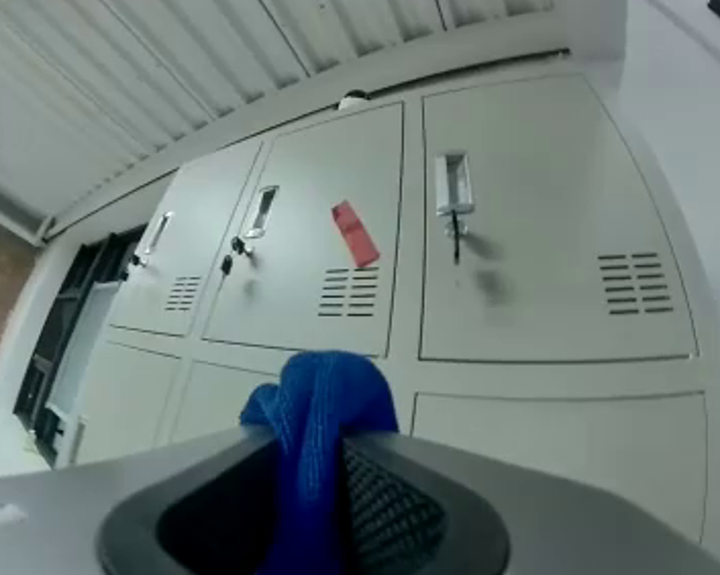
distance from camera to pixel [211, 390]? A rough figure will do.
around 34 centimetres

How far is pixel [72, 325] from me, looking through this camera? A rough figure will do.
around 204 centimetres

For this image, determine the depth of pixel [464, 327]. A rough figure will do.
around 28 centimetres

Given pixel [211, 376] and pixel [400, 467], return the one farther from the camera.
pixel [211, 376]

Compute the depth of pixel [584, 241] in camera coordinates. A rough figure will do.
around 28 centimetres

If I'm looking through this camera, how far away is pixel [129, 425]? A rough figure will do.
around 35 centimetres

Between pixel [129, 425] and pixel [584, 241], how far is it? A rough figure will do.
around 61 centimetres

